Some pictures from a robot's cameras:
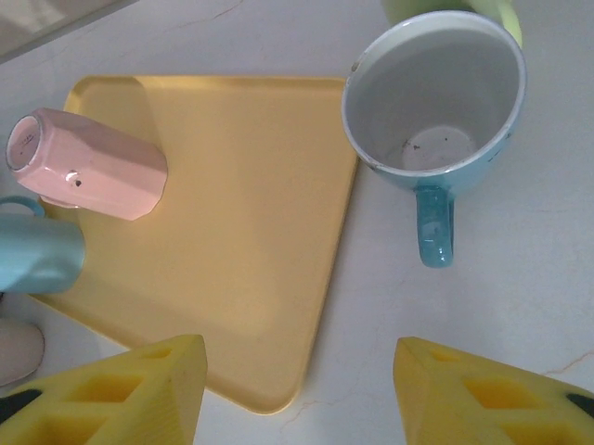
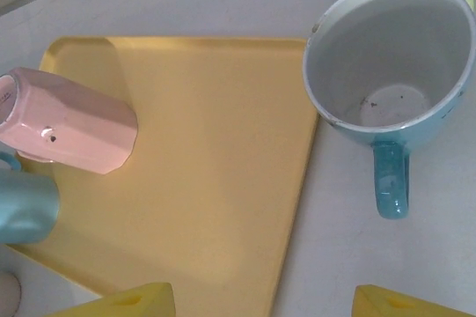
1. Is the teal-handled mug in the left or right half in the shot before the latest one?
right
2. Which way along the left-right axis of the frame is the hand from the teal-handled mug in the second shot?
left
